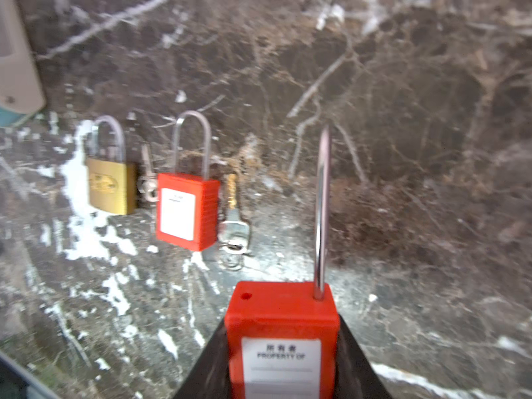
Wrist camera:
Operator: Out of the labelled red padlock seen at column 282, row 318 and the key seen at column 233, row 236, which is closer to where the gripper's fingertips are?
(A) the key (B) the labelled red padlock
Robot: B
Operator: From the camera's view, does the brass padlock seen at column 111, row 175 sit left or right of the gripper?
(A) left (B) right
Robot: A
Operator: How does the labelled red padlock seen at column 282, row 318 compare with the brass padlock seen at column 111, row 175 in distance from the camera? Pick farther or closer.
(A) closer (B) farther
Robot: A
Operator: In this photo, which way must the labelled red padlock seen at column 282, row 318 travel vertically to reach the brass padlock seen at column 111, row 175: up or down?
(A) up (B) down
Robot: A
